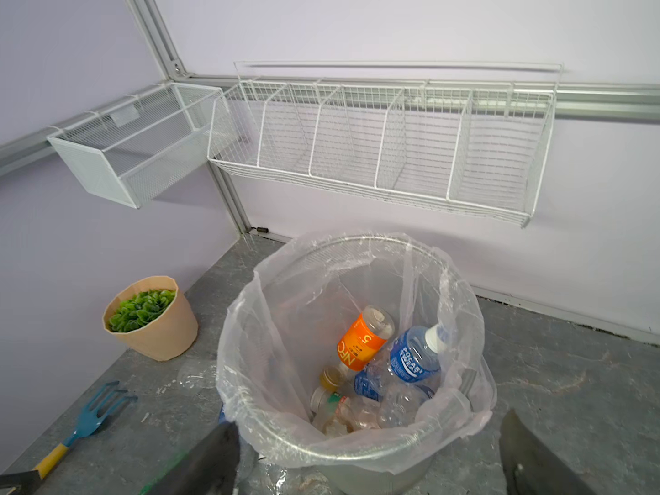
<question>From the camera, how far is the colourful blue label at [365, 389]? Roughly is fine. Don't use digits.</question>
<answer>fifty centimetres</answer>
